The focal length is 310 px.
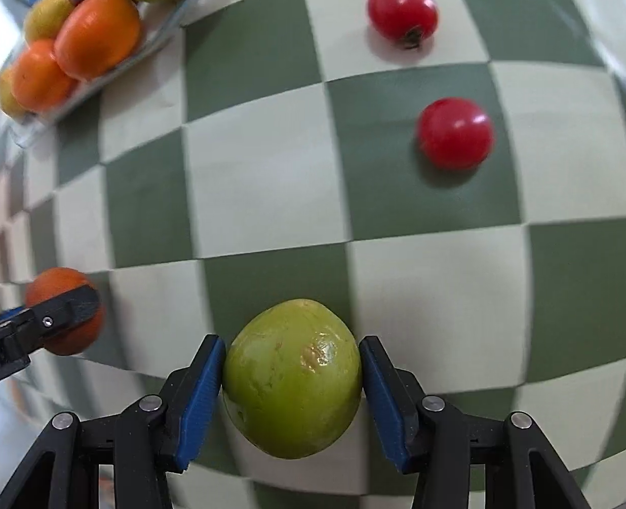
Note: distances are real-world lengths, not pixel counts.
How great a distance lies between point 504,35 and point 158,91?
0.192 m

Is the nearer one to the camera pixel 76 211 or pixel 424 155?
pixel 424 155

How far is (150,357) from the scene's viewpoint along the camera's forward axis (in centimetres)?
17.5

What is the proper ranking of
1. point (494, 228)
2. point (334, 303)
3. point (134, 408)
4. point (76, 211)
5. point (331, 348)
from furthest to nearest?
point (76, 211)
point (334, 303)
point (494, 228)
point (331, 348)
point (134, 408)

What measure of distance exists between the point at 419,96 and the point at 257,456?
21.1 centimetres

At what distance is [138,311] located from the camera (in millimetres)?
173

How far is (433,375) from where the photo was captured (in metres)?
0.127

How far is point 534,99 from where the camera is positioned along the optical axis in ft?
0.330

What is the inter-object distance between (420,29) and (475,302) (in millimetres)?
116

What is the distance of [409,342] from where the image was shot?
12.9 centimetres

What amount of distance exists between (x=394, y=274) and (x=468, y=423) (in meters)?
0.071

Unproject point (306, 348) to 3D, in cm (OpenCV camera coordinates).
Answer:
(-0.2, 2.9, 9.2)

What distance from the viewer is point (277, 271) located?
0.143m

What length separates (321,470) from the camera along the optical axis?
14.8 centimetres

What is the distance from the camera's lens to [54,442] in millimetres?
45

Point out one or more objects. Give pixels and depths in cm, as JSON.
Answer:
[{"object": "checked tablecloth", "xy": [273, 182], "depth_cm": 13.9}, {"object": "green fruit", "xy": [293, 377], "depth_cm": 8.9}]

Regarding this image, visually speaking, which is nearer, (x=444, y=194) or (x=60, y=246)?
(x=444, y=194)

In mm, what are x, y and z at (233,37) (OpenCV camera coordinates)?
(-41, -119, 137)
